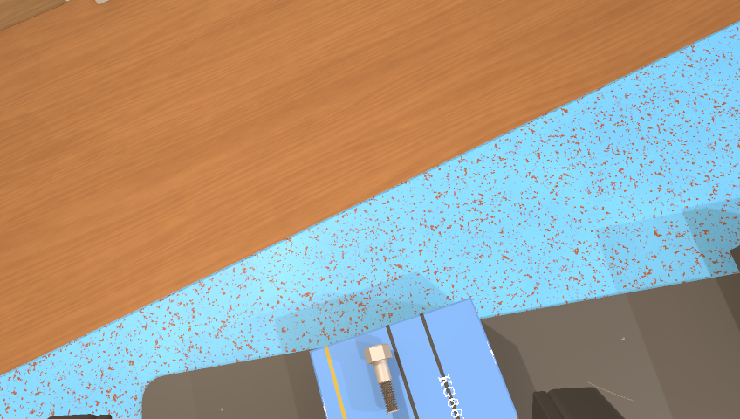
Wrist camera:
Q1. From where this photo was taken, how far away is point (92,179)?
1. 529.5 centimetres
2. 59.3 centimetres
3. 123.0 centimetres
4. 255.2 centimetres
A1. 3

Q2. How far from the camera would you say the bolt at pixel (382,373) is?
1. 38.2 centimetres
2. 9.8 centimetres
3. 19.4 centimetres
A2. 3

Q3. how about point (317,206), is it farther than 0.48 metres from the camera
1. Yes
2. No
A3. 1

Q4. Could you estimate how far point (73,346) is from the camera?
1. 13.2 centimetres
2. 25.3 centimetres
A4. 2

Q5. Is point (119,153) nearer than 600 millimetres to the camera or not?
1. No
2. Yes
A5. 1

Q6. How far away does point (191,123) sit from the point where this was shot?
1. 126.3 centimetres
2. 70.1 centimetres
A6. 1

